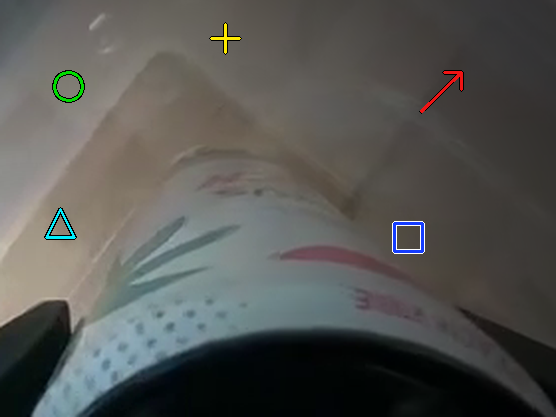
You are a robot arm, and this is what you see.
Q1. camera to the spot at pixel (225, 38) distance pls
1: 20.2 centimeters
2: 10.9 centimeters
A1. 1

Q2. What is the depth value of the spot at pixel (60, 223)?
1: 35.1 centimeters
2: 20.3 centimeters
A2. 2

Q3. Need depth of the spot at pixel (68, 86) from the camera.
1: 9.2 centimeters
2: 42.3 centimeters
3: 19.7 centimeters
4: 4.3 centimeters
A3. 3

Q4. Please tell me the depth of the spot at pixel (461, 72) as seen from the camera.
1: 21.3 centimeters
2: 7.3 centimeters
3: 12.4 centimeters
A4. 1

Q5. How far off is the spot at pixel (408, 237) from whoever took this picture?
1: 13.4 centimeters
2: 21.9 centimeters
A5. 2

